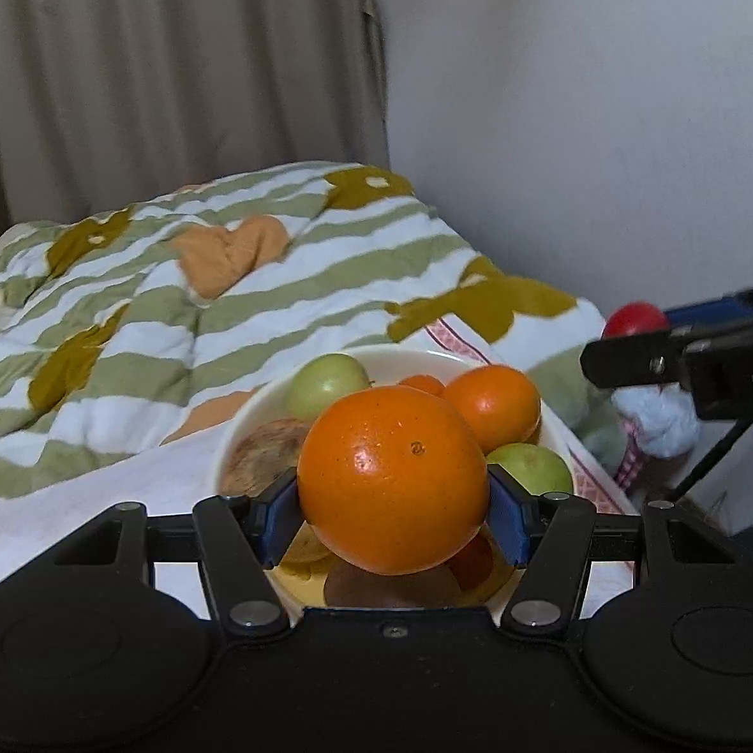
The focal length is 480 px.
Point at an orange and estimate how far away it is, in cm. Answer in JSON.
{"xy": [390, 469], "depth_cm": 12.0}
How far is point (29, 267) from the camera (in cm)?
79.7
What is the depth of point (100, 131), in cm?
96.5
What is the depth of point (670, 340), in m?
0.122
